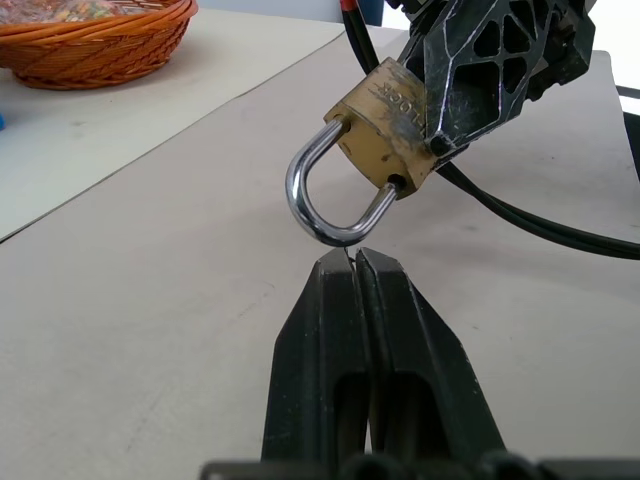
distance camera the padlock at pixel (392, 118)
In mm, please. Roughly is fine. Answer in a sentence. The z-distance from the camera to the padlock at pixel (392, 118) is 104 millimetres.
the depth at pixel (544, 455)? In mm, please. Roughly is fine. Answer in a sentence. Pixel (544, 455) sits 147 millimetres from the camera.
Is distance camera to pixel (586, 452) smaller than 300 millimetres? Yep.
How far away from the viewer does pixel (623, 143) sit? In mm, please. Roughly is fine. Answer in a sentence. From the lens, pixel (623, 143) is about 336 millimetres away.
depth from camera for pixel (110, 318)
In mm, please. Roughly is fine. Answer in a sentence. The camera is separated from pixel (110, 318) by 195 millimetres.
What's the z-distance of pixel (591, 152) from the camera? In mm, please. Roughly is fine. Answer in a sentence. Pixel (591, 152) sits 323 millimetres from the camera.
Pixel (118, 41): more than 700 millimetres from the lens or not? Nope.
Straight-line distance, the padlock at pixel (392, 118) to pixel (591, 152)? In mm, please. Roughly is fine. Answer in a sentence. Pixel (591, 152) lies at a distance from the padlock at pixel (392, 118) of about 307 millimetres.
